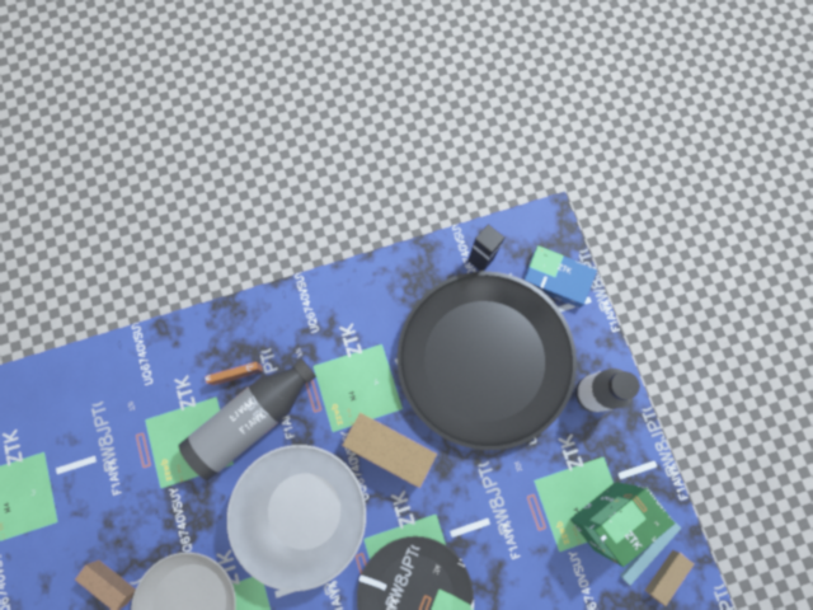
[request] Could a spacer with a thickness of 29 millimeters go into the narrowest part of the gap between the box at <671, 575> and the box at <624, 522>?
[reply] yes
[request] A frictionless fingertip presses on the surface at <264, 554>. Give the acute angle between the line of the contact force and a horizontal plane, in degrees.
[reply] around 38°
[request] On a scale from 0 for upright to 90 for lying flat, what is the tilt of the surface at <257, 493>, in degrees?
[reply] around 41°
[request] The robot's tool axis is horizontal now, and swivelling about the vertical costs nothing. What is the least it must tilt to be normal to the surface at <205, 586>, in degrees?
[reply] around 90°
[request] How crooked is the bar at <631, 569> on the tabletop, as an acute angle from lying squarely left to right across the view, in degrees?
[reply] around 44°
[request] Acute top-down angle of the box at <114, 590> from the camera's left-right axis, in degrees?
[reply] around 35°
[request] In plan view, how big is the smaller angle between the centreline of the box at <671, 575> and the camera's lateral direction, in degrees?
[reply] around 50°
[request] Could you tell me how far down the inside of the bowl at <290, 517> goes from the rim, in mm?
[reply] around 54 millimeters
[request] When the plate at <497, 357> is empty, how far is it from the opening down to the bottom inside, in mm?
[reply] around 20 millimeters
